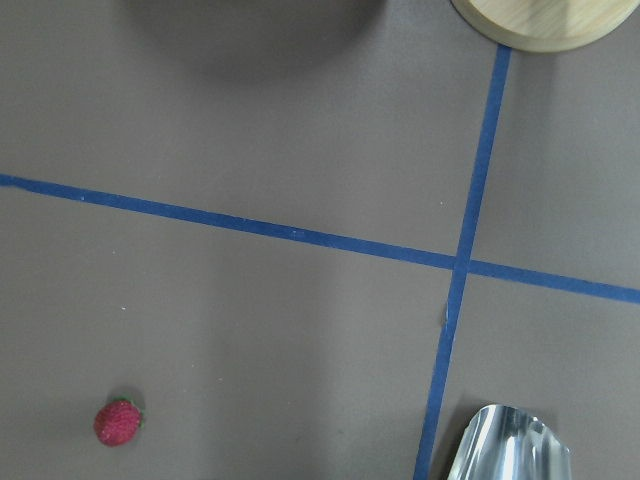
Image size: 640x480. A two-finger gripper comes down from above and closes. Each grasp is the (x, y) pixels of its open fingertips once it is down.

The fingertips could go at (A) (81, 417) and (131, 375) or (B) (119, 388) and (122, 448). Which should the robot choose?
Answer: B

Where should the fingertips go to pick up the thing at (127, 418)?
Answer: [[101, 390], [145, 444]]

